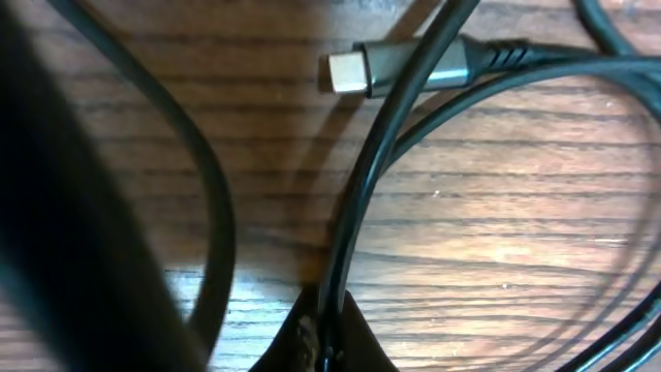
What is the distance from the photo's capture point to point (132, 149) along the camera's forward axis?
7.2cm

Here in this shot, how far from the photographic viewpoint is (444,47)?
6.9cm

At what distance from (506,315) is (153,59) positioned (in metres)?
0.131

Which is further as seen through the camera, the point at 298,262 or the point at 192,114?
the point at 298,262

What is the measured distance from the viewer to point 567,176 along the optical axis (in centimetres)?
9.6

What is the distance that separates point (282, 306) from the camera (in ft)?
0.319

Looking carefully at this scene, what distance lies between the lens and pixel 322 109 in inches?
2.99

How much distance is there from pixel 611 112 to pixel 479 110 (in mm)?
40

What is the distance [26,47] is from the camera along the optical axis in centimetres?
6.2

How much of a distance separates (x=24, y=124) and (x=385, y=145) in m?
0.074

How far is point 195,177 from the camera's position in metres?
0.077

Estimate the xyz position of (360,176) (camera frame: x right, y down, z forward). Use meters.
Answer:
(0.007, -0.002, 0.078)

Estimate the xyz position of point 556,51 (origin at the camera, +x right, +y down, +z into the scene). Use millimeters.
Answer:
(53, -32, 78)

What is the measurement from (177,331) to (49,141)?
58mm

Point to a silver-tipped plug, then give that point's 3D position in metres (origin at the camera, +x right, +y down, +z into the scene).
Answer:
(350, 72), at (0.004, -0.024, 0.071)

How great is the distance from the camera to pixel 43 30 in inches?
2.41

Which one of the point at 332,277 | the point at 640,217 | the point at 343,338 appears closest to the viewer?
the point at 343,338

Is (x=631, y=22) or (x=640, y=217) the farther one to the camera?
(x=640, y=217)
